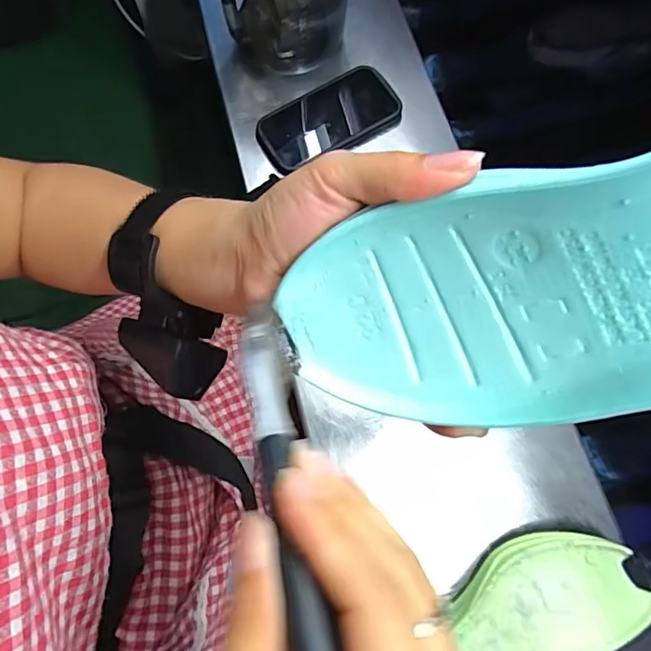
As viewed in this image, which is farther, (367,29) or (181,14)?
(181,14)

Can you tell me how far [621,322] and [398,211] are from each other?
0.241 ft

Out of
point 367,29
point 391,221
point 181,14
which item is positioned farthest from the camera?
point 181,14

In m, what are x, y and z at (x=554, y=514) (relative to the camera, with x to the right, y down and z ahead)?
(0.194, 0.160, 0.509)

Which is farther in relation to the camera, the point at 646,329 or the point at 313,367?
the point at 313,367

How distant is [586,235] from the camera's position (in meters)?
0.162

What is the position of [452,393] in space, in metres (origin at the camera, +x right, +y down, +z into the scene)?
(0.045, 0.023, 0.205)

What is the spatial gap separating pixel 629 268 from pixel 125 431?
0.999ft

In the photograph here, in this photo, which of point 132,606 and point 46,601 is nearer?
point 46,601

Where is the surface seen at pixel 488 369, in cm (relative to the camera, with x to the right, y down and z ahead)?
(5.6, 1.4, 19.8)

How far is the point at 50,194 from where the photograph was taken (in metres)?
0.281

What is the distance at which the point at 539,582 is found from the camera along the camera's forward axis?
0.473 metres

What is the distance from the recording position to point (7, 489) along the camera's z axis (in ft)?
0.676

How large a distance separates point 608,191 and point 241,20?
587 millimetres

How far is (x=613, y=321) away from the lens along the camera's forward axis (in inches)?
6.75

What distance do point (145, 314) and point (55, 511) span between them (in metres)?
0.099

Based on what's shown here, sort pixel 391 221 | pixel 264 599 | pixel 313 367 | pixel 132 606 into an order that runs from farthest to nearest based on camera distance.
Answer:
pixel 132 606 → pixel 313 367 → pixel 391 221 → pixel 264 599

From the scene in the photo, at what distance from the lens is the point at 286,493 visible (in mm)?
160

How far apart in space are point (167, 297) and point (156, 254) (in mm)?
25

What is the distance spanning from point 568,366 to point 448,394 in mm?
42

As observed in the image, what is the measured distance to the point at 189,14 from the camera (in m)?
1.145

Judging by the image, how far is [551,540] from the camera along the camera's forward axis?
470 millimetres

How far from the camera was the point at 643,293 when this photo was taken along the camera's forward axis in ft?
0.536
